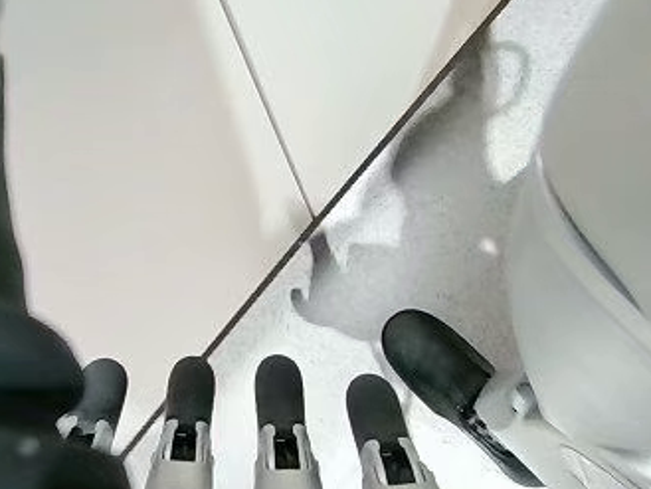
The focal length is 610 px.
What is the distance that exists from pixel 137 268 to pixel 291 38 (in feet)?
0.534

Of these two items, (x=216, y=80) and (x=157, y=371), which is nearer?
(x=216, y=80)

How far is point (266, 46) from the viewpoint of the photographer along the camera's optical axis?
0.338m

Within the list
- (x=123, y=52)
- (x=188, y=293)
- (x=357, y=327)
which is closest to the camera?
(x=123, y=52)

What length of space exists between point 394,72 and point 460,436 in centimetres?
34.3

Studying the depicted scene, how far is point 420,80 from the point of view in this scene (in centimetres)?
59.2

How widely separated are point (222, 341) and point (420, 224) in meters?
0.236

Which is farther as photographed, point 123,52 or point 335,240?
point 335,240

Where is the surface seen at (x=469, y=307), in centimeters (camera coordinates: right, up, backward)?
(13.6, -6.2, -63.6)

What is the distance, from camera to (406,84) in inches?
22.56

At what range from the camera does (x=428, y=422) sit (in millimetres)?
625

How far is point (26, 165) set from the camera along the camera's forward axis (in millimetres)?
238

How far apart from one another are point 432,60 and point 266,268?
23.8 centimetres

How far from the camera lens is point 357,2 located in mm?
395

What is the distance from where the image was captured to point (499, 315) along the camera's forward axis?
0.632 metres

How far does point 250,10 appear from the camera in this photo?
30.6 cm

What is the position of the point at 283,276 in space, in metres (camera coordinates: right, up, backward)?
(-0.044, -0.034, -0.651)

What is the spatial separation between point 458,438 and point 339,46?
1.286 feet

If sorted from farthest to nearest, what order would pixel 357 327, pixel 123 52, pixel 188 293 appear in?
pixel 357 327 → pixel 188 293 → pixel 123 52

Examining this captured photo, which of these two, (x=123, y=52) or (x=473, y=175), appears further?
(x=473, y=175)

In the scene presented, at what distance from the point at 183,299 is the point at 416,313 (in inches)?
10.24

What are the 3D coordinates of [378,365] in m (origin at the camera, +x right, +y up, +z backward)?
(0.050, -0.119, -0.626)

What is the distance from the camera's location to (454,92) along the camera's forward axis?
68.9cm
